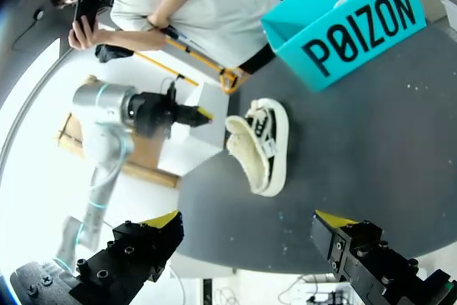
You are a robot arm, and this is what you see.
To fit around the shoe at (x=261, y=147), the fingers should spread 144 mm.
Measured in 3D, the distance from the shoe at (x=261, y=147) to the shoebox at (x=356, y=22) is 338 mm.
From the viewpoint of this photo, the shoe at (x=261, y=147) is 366 mm away.
